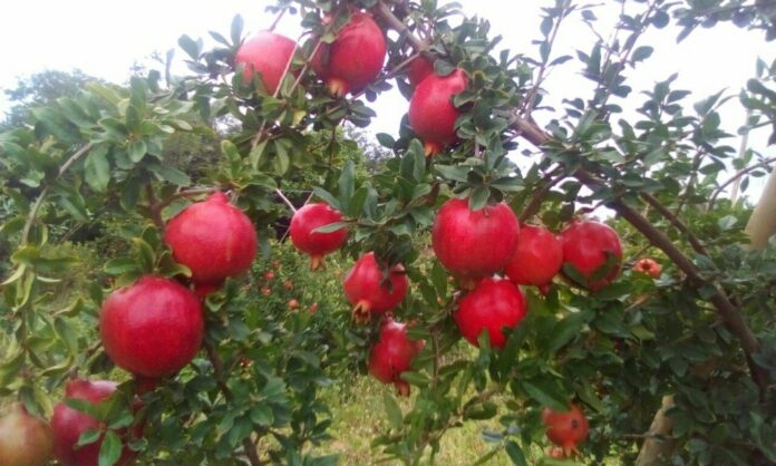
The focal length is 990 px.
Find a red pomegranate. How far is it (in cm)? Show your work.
Location: (152, 327)
Edges: (99, 332), (203, 321)
Apparent size = sqrt((203 - 99)**2 + (332 - 321)**2) = 105 px
Actual size ~ 9.4 cm
Distance = focal length * actual size / apparent size = 990 * 9.4 / 105 = 88.6 cm
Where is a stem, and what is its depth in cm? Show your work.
Location: (47, 191)
Edges: (21, 244), (88, 143)
Apparent size = sqrt((88 - 21)**2 + (244 - 143)**2) = 121 px
Actual size ~ 10.8 cm
Distance = focal length * actual size / apparent size = 990 * 10.8 / 121 = 88.4 cm
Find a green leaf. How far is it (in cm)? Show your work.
Location: (98, 168)
Edges: (98, 145), (98, 192)
Apparent size = 192 - 145 = 47 px
Actual size ~ 4.1 cm
Distance = focal length * actual size / apparent size = 990 * 4.1 / 47 = 86.4 cm
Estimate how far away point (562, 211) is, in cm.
106.3
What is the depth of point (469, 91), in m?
0.98
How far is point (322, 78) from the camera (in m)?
1.06
